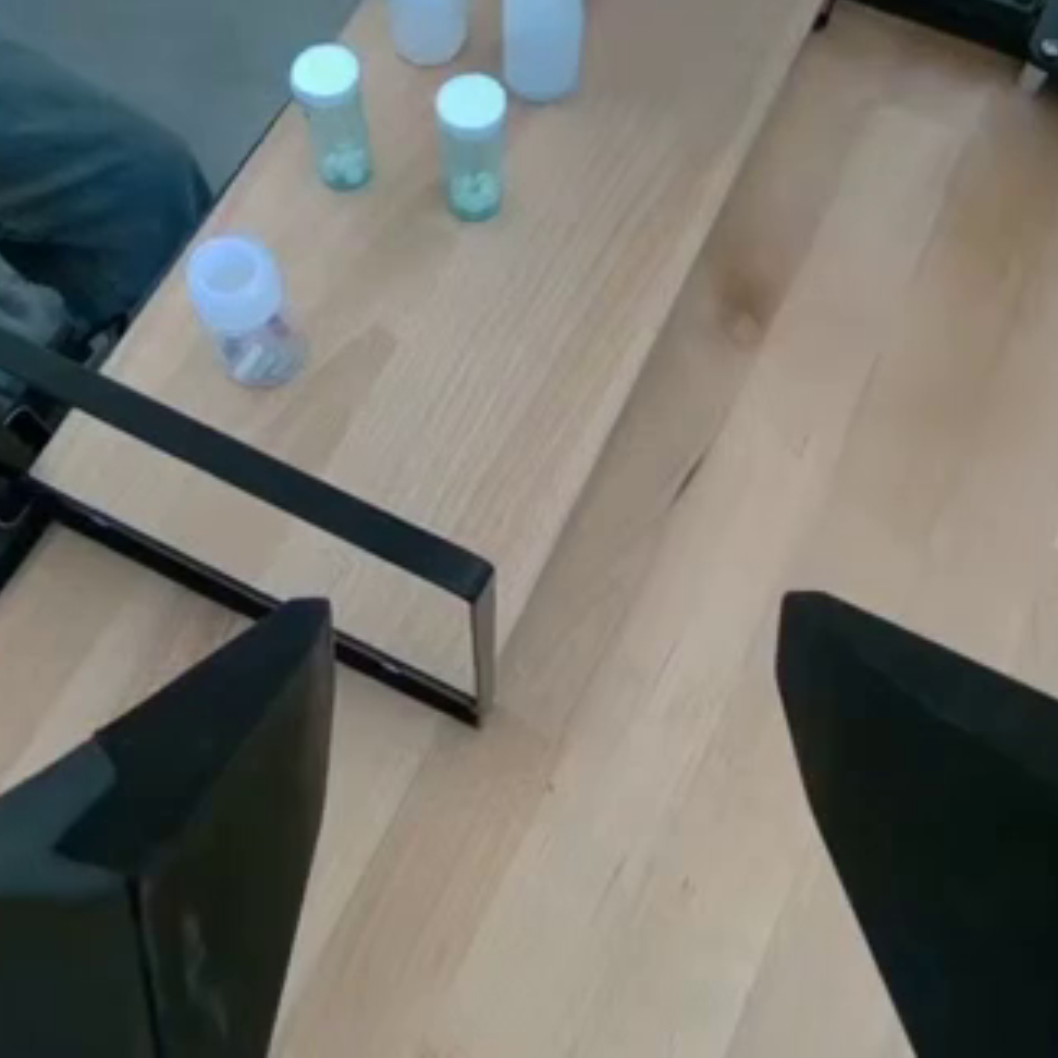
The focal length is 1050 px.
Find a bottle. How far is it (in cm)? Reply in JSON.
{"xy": [236, 285], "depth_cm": 36.7}
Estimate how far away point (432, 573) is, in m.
0.25
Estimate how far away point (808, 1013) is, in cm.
36.5
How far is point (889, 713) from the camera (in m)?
0.09
